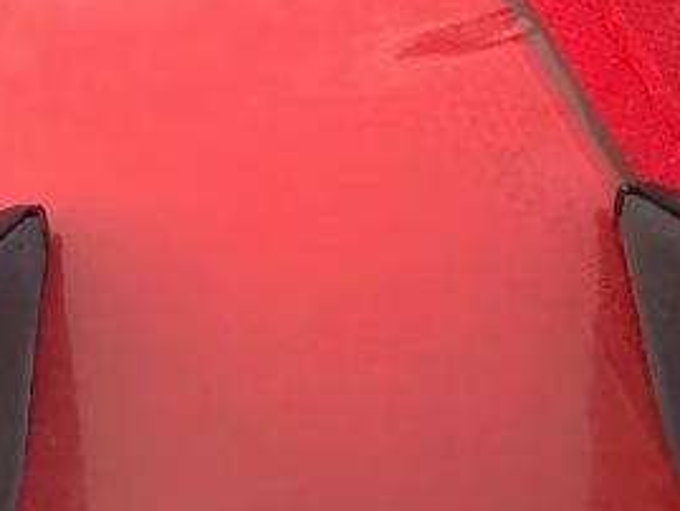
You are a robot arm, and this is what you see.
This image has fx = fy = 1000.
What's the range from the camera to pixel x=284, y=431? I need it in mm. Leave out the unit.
118

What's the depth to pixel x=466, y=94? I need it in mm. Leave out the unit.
139

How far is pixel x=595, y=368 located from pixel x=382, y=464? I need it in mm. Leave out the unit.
28

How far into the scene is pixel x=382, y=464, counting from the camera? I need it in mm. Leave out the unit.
116

